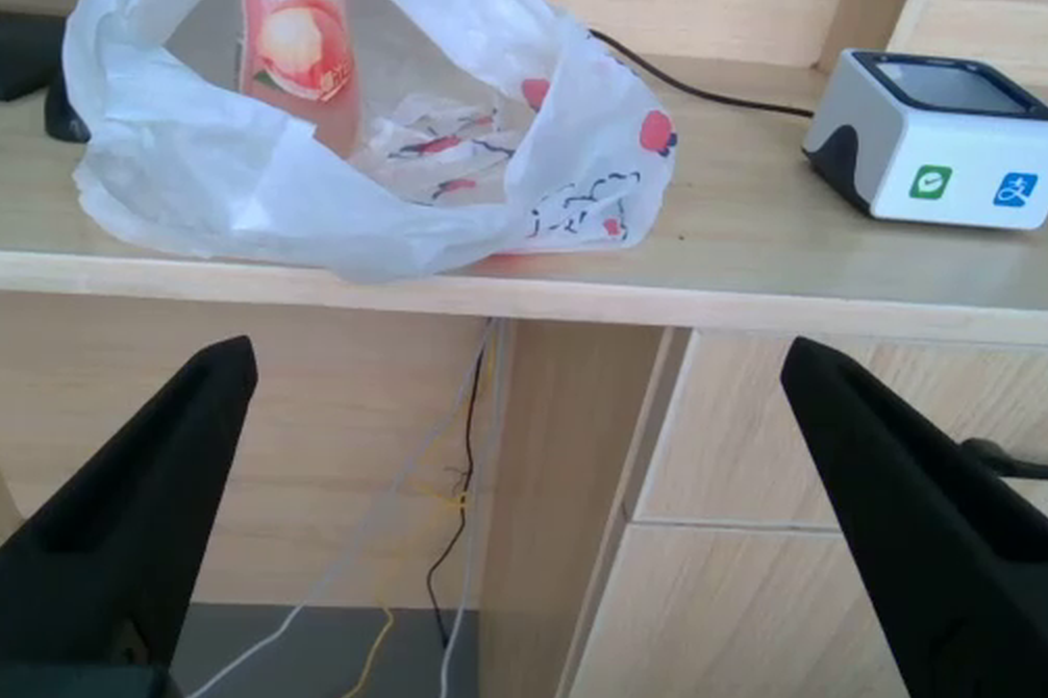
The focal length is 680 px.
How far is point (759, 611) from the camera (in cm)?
46.2
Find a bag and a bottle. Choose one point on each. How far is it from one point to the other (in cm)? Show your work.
Bag: pixel (532, 167), depth: about 32.8 cm
Bottle: pixel (296, 69), depth: about 34.6 cm
Offset across the image: about 13.2 cm
Depth offset = 34.6 - 32.8 = 1.8 cm
Total distance = sqrt(offset across the image^2 + depth offset^2) = sqrt(13.2^2 + 1.8^2) = 13.3 cm
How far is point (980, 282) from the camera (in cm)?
32.3
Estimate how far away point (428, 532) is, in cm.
106.6
